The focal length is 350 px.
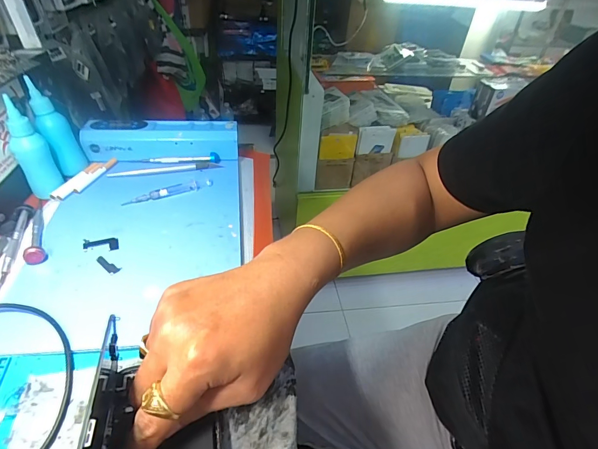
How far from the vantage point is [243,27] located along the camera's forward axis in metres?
2.448

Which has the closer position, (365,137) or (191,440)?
(191,440)

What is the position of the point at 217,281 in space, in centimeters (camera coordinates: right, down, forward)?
(-5.8, 4.0, 25.2)

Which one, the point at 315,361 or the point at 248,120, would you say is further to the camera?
the point at 248,120

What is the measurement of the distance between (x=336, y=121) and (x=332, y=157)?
4.15 inches

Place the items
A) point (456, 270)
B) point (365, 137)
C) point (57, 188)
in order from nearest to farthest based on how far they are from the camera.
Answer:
1. point (57, 188)
2. point (365, 137)
3. point (456, 270)

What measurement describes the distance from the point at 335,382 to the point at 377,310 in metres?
0.880

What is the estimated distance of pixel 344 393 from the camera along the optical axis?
0.509 m

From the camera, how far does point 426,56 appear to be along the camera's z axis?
4.044 ft

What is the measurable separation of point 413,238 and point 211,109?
7.207ft

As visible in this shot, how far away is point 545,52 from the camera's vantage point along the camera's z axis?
4.961ft

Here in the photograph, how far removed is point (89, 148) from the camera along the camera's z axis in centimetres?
48.7

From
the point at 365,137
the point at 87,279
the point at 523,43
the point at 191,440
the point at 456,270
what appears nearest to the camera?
the point at 191,440

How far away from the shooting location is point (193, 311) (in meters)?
0.224

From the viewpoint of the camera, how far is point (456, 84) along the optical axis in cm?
149.6

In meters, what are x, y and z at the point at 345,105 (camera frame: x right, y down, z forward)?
(0.135, -0.343, 1.022)

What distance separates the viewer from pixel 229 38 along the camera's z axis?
2.383m

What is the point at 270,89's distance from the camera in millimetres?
2635

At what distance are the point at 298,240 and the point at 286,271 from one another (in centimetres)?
3.7

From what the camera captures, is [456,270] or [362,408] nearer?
[362,408]

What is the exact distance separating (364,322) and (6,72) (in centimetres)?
122.5

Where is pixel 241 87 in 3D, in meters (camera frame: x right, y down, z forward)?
(-0.420, -0.998, 2.573)

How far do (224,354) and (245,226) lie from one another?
0.242m
